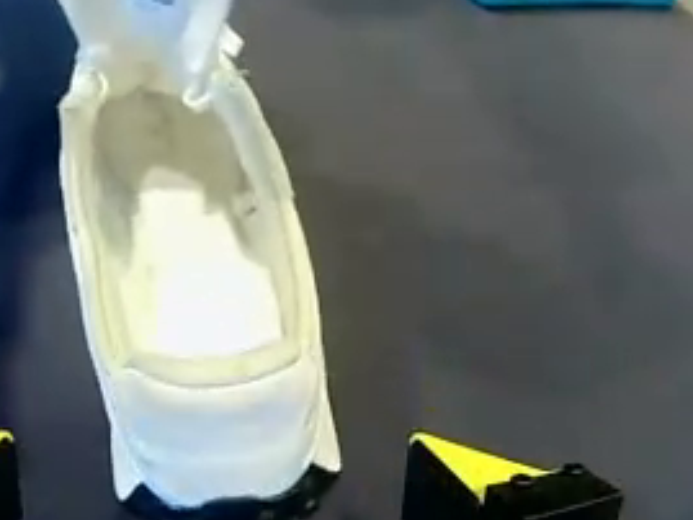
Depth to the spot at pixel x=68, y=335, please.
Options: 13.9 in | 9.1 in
9.1 in
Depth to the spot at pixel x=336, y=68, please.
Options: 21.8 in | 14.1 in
14.1 in
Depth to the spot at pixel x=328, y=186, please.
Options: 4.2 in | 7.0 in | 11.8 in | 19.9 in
11.8 in
